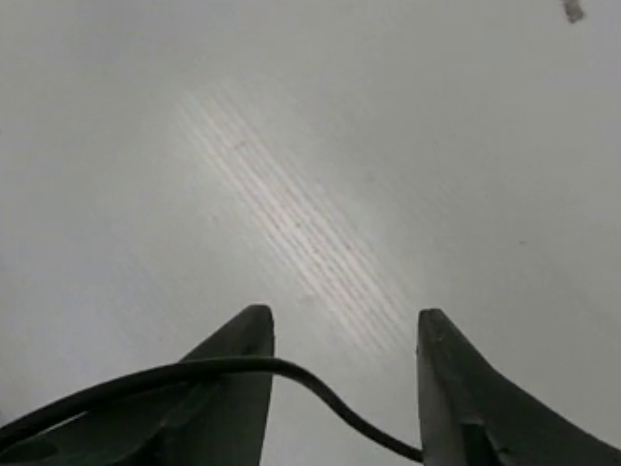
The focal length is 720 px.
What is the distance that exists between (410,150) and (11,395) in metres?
0.245

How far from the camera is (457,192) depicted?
379 mm

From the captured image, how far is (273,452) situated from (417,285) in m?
0.110

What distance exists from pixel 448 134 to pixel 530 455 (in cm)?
32.9

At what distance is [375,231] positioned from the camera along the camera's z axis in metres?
0.379

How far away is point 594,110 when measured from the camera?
38.0 cm

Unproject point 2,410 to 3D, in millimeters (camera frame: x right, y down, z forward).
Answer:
(-158, 91, 382)

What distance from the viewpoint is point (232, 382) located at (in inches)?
4.26

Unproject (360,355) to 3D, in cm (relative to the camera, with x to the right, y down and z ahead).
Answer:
(2.6, 6.2, 36.4)

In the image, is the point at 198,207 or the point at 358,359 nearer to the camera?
the point at 358,359

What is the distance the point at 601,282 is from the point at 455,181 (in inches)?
3.62

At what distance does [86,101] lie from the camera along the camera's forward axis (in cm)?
41.9

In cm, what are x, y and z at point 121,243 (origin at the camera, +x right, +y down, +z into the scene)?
(-10.1, 0.6, 39.6)

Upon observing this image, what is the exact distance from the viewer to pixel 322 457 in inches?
13.96

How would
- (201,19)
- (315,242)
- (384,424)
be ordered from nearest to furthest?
1. (384,424)
2. (315,242)
3. (201,19)

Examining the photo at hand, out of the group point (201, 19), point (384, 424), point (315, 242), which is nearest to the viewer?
point (384, 424)

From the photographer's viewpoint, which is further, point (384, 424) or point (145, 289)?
point (145, 289)

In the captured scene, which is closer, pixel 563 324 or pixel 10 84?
pixel 563 324

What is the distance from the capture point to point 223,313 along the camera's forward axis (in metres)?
0.379

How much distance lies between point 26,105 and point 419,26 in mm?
229

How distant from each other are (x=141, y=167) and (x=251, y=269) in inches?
3.40

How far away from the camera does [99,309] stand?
15.29 inches

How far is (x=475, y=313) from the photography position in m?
0.362
